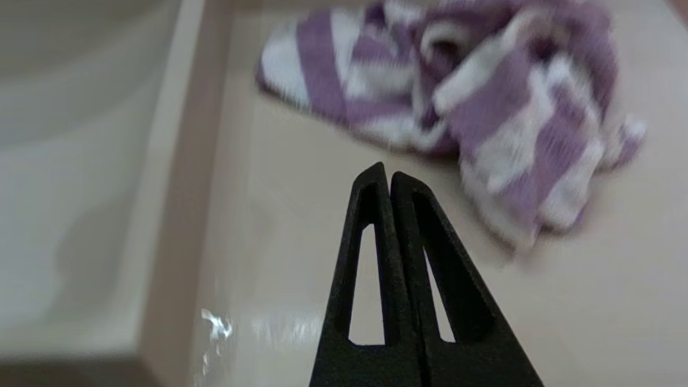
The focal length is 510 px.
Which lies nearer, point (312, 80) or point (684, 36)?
point (312, 80)

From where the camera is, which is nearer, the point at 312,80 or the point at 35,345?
the point at 35,345

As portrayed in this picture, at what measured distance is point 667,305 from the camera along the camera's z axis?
256 mm

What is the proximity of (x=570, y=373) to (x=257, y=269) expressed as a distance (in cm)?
16.5

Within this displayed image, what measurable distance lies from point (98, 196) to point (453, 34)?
241 mm

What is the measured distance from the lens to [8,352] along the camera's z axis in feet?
0.629

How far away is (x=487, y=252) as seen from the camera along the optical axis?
0.277 m

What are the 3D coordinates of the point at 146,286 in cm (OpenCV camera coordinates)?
(-8.1, 3.8, 20.9)

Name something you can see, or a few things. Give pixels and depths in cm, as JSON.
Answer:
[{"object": "towel", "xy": [474, 93], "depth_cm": 26.1}]

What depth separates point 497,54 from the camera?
254 mm

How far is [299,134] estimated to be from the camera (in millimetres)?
332

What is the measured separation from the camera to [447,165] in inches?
12.34

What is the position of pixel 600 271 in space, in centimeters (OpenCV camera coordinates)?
(13.9, 4.2, 26.9)

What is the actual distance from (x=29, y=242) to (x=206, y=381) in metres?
0.166

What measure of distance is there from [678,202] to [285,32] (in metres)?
0.268

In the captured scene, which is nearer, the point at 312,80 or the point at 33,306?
the point at 33,306

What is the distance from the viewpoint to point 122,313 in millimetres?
201

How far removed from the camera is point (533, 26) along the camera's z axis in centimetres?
25.8
